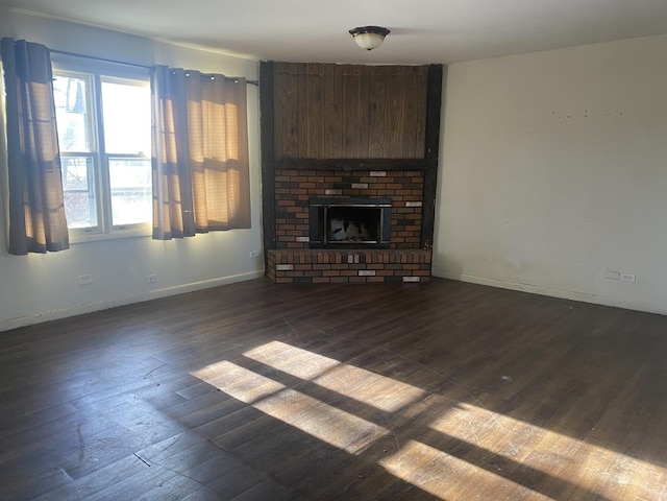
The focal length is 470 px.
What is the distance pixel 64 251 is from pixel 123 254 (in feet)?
1.67

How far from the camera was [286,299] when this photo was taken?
4.69 meters

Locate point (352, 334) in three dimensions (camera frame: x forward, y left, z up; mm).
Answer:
(3730, -153, -664)

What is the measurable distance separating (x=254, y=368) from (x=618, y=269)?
360cm

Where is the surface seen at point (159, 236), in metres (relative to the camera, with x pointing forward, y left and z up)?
(4.50, 1.66, 0.13)

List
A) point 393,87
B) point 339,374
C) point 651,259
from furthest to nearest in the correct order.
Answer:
point 393,87 > point 651,259 > point 339,374

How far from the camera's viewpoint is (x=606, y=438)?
91.2 inches

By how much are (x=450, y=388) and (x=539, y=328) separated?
1501mm

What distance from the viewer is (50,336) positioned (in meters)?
3.56

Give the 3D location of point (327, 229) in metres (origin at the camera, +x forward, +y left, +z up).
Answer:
(5.64, 0.07, 0.26)

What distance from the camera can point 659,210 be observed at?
4.24 m

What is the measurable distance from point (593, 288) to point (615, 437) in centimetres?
270

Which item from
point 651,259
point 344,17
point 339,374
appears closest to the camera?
point 339,374

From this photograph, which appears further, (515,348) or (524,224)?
(524,224)

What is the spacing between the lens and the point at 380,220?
5648 millimetres

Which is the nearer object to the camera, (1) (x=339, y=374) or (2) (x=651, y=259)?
(1) (x=339, y=374)

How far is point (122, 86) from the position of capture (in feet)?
13.9

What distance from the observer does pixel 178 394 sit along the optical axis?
8.86 ft

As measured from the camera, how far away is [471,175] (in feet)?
17.7

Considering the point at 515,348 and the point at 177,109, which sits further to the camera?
the point at 177,109

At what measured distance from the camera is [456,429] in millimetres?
2385

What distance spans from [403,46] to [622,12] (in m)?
1.83

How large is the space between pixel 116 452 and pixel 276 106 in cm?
408
